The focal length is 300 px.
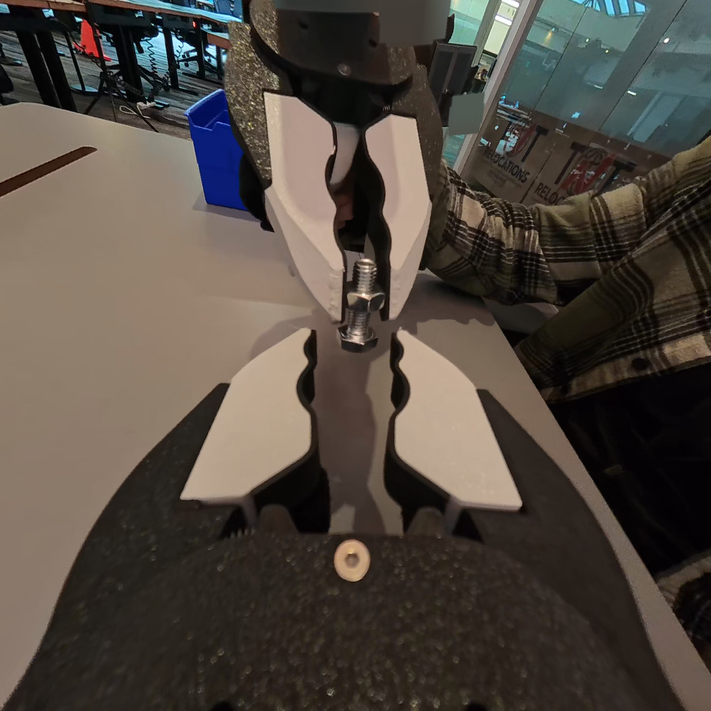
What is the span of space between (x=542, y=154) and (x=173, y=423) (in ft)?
12.739

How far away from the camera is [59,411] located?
188 mm

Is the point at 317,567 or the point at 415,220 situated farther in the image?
the point at 415,220

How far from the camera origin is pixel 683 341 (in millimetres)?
252

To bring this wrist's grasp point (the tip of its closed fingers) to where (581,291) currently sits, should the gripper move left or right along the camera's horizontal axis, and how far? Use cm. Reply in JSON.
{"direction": "right", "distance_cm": 26.2}

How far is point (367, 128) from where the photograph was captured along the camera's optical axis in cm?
12.8

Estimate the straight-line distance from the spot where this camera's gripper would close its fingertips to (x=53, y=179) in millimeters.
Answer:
486

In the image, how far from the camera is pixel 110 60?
3521mm

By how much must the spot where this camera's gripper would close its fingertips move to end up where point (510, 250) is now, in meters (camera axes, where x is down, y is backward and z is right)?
(-0.110, -0.198, 0.178)

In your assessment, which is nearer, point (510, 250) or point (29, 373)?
point (29, 373)

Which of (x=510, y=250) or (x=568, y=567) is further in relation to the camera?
(x=510, y=250)

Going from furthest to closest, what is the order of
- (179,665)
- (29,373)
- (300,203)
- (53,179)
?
(53,179)
(29,373)
(300,203)
(179,665)

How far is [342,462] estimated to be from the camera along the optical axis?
0.209 meters

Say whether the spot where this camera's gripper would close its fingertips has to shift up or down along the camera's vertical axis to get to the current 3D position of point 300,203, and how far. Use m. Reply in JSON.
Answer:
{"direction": "up", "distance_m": 0.047}

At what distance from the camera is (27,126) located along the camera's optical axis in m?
0.458

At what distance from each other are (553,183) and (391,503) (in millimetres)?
3532

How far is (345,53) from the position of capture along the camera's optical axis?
0.413ft

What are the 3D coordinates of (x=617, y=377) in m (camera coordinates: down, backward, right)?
(0.022, -0.295, 0.259)

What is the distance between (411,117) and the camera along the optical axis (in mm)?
137

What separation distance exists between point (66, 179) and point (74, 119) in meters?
0.263

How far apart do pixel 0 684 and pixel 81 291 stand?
25.3cm

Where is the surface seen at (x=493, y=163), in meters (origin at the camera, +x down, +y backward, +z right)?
(-2.242, -3.476, 1.603)

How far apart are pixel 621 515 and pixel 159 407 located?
40.5 centimetres

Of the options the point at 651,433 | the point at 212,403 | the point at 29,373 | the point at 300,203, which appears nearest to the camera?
the point at 212,403

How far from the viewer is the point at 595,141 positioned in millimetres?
2507

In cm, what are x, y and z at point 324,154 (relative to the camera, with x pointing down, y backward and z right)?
(-8.0, -11.9, -1.2)

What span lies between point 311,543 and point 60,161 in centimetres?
60.7
